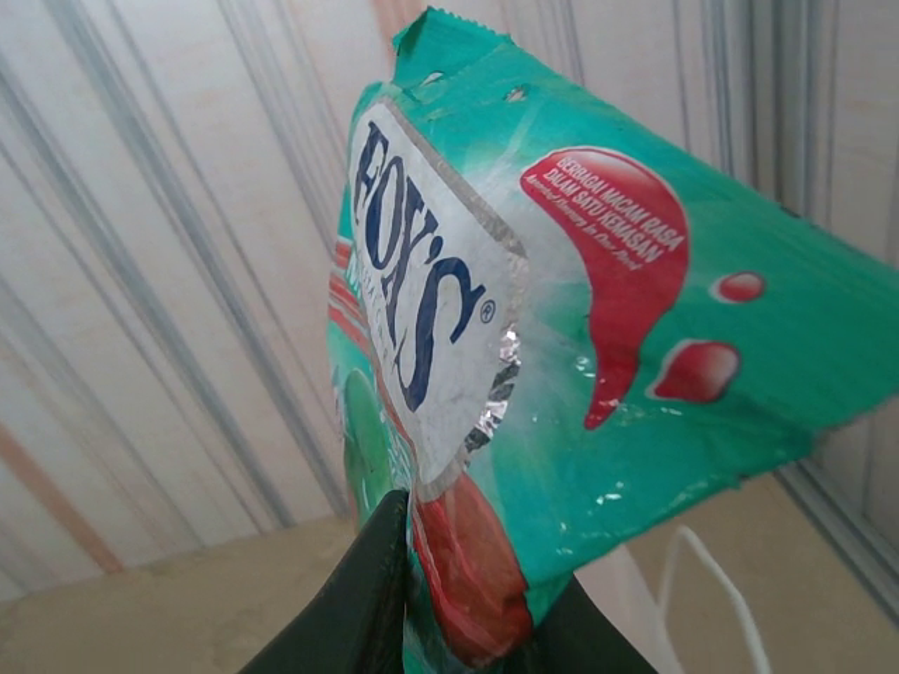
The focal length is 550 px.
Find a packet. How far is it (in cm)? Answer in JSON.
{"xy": [585, 333], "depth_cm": 6.4}
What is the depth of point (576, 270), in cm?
6.7
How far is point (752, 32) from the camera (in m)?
0.48
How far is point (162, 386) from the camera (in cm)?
64.3
